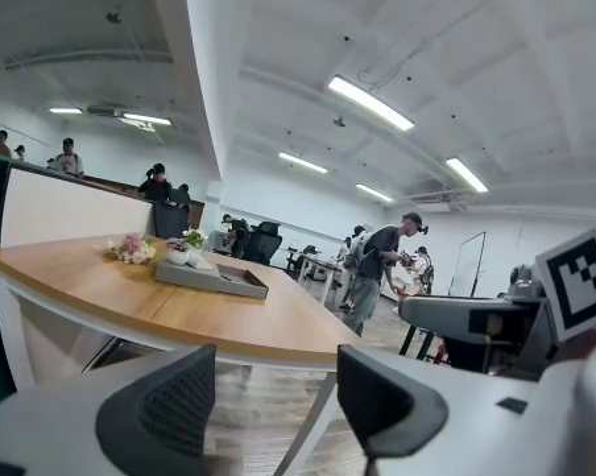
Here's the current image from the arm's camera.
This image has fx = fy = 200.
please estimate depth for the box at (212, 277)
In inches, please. 20.5 inches
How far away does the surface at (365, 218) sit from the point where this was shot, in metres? 6.151 metres
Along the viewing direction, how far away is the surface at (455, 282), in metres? 2.855 metres
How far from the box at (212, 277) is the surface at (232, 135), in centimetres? 490.9 centimetres
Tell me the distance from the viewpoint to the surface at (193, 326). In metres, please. 0.312 metres
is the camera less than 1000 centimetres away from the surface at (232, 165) yes
